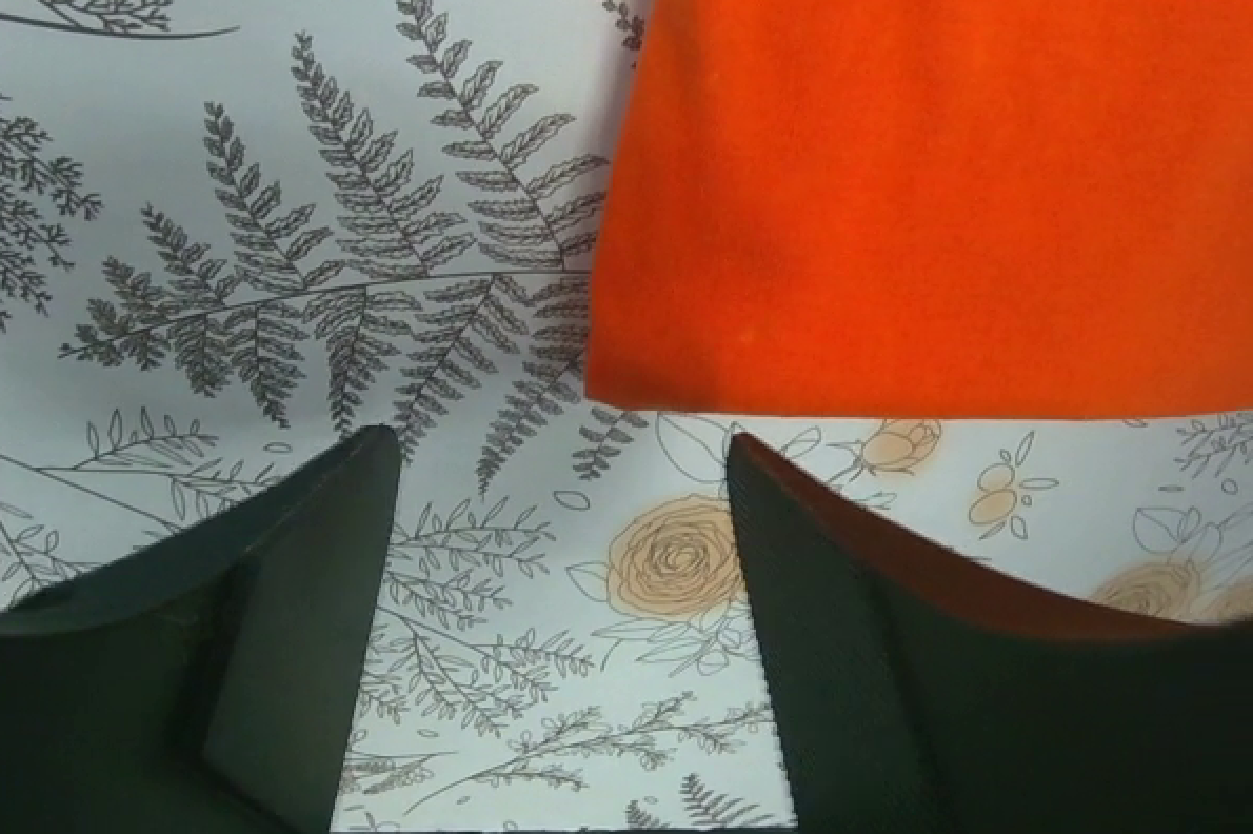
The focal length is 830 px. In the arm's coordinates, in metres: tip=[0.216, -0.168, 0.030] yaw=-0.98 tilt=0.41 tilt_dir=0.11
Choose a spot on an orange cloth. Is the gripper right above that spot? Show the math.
Orange cloth: at (931, 175)
Where the gripper would land: (537, 394)
Offset right in the image ≈ 0.066 m
Offset up in the image ≈ 0.046 m
Image right, in the arm's axes = (cos(yaw), sin(yaw)) = (cos(-0.98), sin(-0.98)) = (0.557, -0.830)
Image up, in the arm's axes = (-sin(yaw), cos(yaw)) = (0.830, 0.557)
Move = offset right × image right + offset up × image up = 0.066 × (0.557, -0.830) + 0.046 × (0.830, 0.557) = (0.075, -0.029) m
Goal = tip + move = (0.216, -0.168) + (0.075, -0.029) = (0.291, -0.197) m
Distance to move = √(0.075² + (-0.029)²) = 0.080 m
Lined up (within 0.02 m)? 0.080 ≥ 0.02, so no
